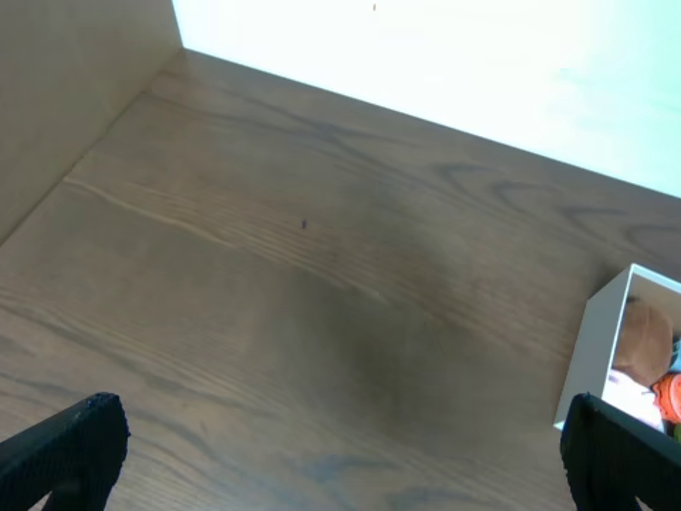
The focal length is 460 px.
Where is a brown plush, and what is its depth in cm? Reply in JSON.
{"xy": [647, 331], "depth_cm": 50.1}
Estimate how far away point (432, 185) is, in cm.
70.4
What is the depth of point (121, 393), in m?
0.524
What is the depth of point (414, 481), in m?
0.493
